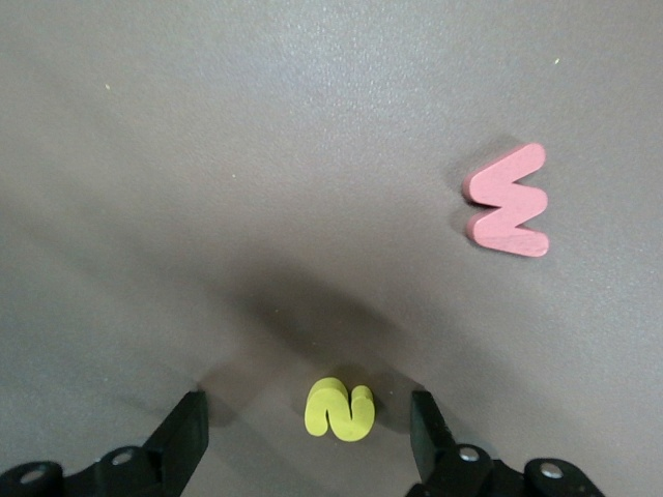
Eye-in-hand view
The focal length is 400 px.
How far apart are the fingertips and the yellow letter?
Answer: Around 0.028 m
